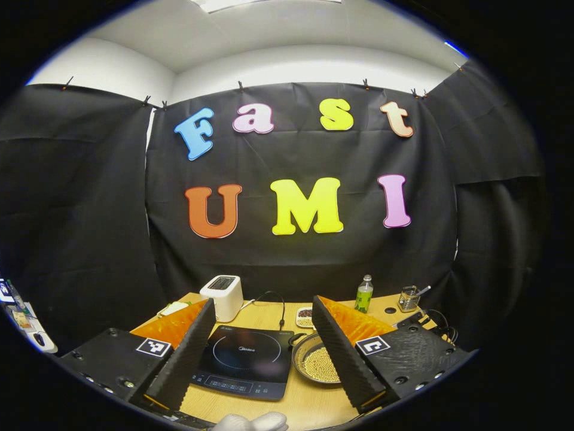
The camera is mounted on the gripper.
**camera to the spot at pixel (197, 293) distance pls
[cm] Round it. Answer in a sentence.**
The depth is 89 cm.

**Report the point-to-point distance between the spot at pixel (333, 175) and the spot at pixel (301, 287). [cm] Round it. Tell me briefly.**
Somewhere around 64 cm.

**Would you say the spot at pixel (301, 287) sits under 200 cm away from the camera?**
yes

**So how far is the spot at pixel (137, 100) from the spot at pixel (204, 222), in cm? Round it. Answer in a sentence.**
They're about 105 cm apart.

